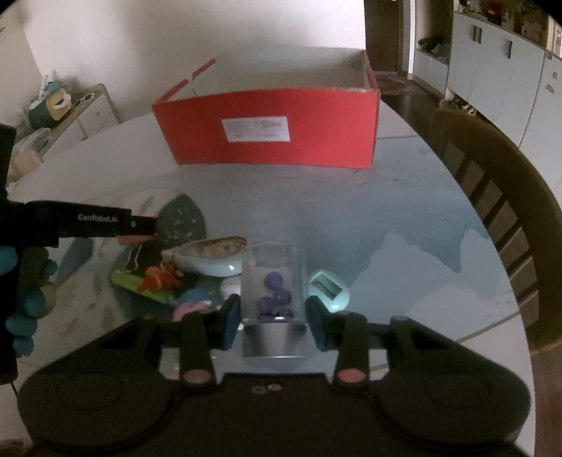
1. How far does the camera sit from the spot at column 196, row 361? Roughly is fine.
0.07 m
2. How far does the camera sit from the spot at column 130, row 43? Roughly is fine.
0.77 m
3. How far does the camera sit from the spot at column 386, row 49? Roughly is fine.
2.09 m
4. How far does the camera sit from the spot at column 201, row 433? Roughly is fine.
0.04 m
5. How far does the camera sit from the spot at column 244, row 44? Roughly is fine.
0.89 m
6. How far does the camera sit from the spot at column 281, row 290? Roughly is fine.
0.13 m
